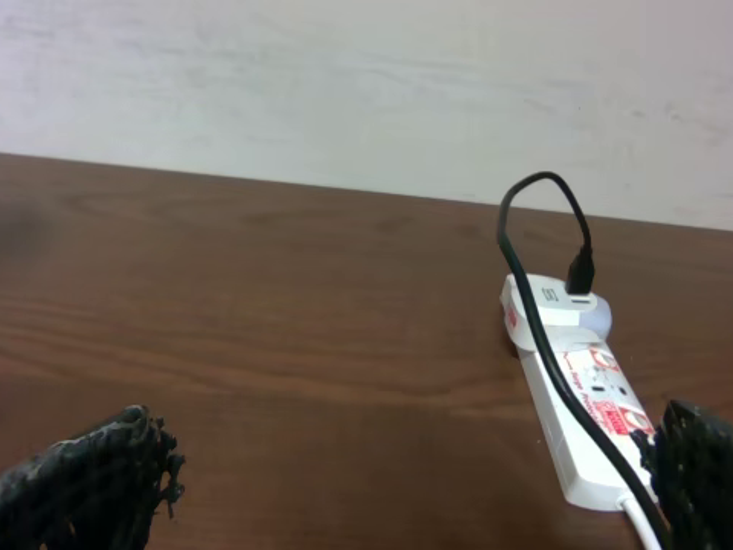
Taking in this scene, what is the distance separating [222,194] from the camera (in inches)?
22.54

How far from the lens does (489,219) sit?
559mm

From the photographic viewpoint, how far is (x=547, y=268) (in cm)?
47.2

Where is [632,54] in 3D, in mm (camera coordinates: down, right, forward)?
(-239, 289, 514)

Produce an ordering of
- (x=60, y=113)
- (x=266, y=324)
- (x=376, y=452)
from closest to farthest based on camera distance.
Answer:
(x=376, y=452) < (x=266, y=324) < (x=60, y=113)

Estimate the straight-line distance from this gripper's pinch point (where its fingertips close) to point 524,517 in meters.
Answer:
0.202

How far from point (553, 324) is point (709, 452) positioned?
0.265 meters

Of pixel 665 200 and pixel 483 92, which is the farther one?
pixel 665 200

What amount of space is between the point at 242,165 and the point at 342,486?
0.428 metres

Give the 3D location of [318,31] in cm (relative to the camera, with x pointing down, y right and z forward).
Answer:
(-25.2, -4.9, 51.2)

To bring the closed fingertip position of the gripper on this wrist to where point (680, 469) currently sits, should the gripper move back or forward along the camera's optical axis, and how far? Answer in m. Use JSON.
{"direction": "back", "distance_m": 0.017}

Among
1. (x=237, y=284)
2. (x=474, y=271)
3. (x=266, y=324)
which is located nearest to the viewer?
(x=266, y=324)

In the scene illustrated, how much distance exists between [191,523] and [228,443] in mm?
49

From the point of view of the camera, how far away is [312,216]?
1.772ft

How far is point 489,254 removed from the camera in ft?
1.606

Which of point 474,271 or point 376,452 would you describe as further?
point 474,271

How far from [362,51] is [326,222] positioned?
0.184m

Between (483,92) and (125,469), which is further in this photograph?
(483,92)

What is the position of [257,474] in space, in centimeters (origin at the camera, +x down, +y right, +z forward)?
(10.9, -5.9, 27.4)

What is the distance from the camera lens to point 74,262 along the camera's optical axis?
0.445 metres

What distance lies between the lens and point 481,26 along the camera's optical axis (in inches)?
19.89

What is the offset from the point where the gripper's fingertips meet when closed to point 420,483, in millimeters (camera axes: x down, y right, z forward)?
(80, 24, 177)

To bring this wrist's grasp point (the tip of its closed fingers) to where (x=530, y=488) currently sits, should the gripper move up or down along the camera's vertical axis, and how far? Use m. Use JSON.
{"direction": "down", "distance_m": 0.084}

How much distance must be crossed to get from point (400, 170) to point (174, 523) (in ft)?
1.455

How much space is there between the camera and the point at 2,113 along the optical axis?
0.572 m

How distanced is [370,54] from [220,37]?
15.5cm

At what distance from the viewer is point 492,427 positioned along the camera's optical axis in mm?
306
